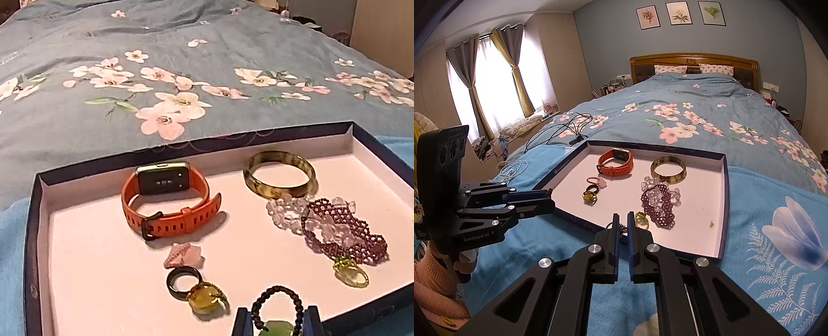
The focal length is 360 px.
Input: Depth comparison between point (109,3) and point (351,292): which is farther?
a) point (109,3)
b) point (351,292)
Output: a) point (109,3)
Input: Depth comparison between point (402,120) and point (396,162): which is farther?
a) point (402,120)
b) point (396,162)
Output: a) point (402,120)
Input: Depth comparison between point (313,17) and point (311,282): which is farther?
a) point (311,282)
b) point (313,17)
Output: b) point (313,17)
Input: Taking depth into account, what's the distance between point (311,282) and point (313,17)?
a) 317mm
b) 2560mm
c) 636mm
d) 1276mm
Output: b) 2560mm
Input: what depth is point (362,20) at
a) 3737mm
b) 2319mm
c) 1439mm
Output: b) 2319mm
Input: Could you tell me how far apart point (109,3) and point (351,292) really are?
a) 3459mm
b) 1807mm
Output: b) 1807mm
